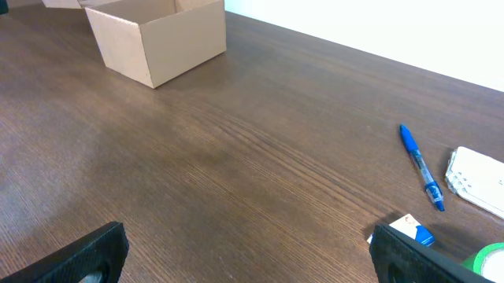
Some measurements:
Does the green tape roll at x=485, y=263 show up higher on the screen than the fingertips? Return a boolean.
false
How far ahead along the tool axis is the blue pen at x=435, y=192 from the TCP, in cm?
16.1 centimetres
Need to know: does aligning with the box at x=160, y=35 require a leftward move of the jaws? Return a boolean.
true
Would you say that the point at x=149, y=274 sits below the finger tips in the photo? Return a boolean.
true
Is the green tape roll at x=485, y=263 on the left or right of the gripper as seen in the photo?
right
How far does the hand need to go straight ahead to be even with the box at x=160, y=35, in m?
0.345 metres
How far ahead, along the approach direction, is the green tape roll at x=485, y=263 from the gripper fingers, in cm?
6.3 centimetres
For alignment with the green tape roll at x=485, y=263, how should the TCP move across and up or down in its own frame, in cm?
17.4 centimetres to the right and 9.0 centimetres down
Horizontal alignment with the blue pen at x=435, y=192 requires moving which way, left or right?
right
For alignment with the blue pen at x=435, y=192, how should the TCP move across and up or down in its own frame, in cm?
20.5 centimetres to the right and 9.8 centimetres down
